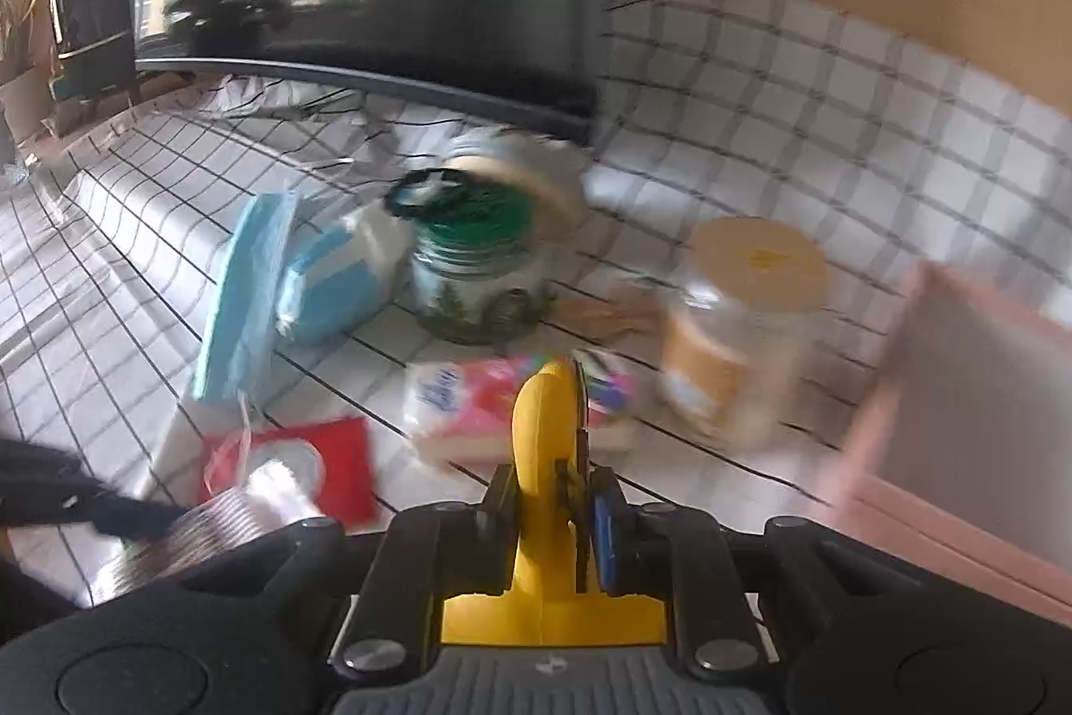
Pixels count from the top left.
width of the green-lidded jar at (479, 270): 7.2 centimeters
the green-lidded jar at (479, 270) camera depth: 31.1 centimeters
